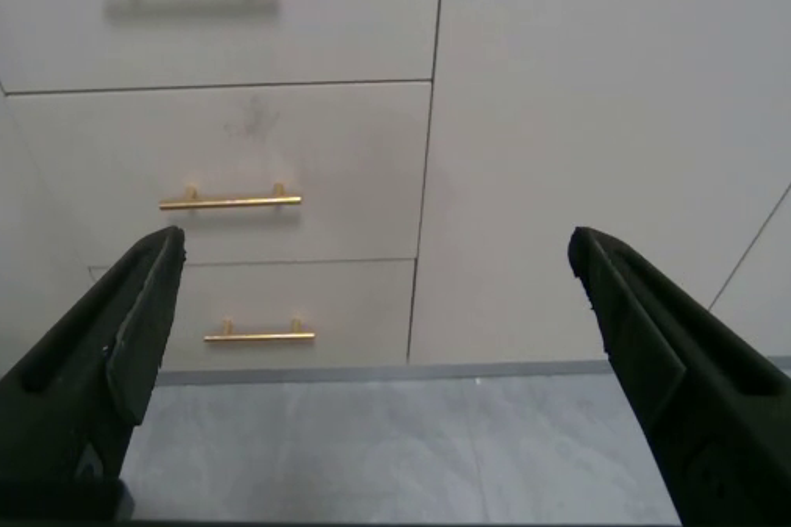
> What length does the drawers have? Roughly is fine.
41 cm.
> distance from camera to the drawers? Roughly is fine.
53 cm.
